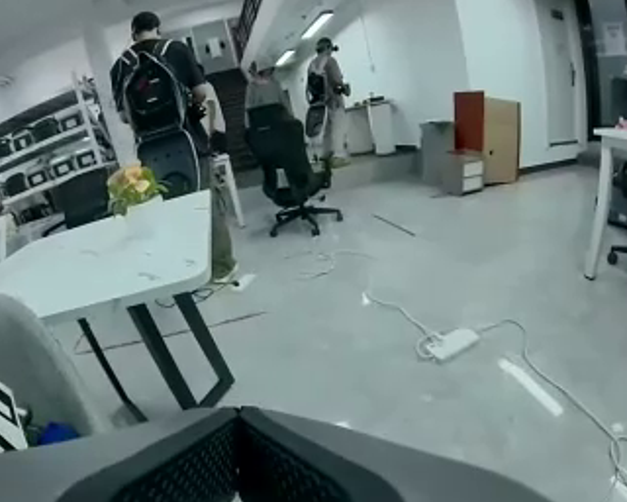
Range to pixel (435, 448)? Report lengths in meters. 0.800
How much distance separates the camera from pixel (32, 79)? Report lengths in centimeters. 430.4
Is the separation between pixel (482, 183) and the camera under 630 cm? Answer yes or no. yes
